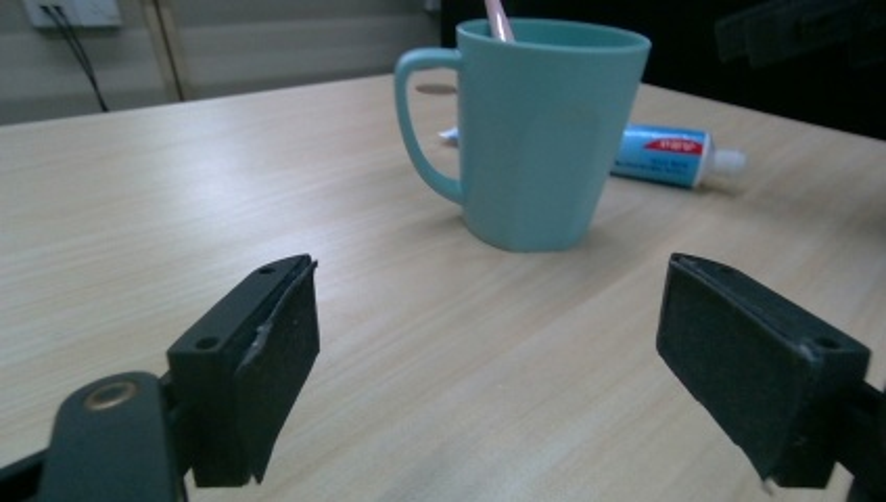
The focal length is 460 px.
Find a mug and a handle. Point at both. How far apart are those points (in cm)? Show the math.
Mug: pixel (548, 84), depth ≈ 18.1 cm
Handle: pixel (423, 57), depth ≈ 20.5 cm
Offset across the image ≈ 5.5 cm
Depth offset = 20.5 - 18.1 = 2.4 cm
Total distance = sqrt(offset across the image^2 + depth offset^2) = sqrt(5.5^2 + 2.4^2) = 6.0 cm
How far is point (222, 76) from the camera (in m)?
1.324
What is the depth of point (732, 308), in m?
0.077
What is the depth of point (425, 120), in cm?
41.2
